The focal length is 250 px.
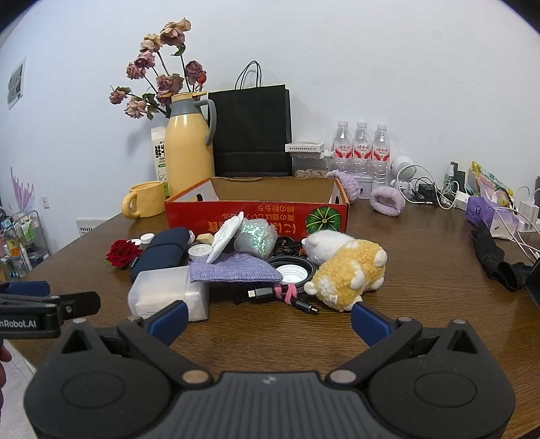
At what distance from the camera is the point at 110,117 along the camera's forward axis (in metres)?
0.841

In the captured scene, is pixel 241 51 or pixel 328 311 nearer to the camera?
pixel 328 311

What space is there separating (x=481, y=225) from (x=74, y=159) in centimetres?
163.8

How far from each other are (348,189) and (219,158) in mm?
402

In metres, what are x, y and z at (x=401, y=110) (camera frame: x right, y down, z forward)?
(0.423, -0.430, 0.649)

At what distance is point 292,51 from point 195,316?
813 millimetres

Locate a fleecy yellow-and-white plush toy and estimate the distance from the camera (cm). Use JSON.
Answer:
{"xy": [348, 274], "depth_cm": 24.2}

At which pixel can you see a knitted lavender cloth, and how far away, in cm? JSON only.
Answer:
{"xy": [233, 268], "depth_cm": 26.1}

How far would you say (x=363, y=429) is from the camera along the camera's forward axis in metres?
0.037

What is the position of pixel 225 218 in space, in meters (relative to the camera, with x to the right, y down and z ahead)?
(-0.076, -0.041, 0.419)

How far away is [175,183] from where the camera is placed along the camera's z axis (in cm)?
62.7

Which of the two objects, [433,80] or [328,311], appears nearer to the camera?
[328,311]

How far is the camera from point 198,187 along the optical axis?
0.556 m

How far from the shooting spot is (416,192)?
2.309 feet

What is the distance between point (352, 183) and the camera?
59.2cm

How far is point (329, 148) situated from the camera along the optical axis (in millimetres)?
759

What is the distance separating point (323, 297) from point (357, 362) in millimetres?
194

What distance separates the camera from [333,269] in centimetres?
25.1

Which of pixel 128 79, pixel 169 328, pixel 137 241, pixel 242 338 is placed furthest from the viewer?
pixel 128 79

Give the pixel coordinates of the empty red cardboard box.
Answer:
(257,213)
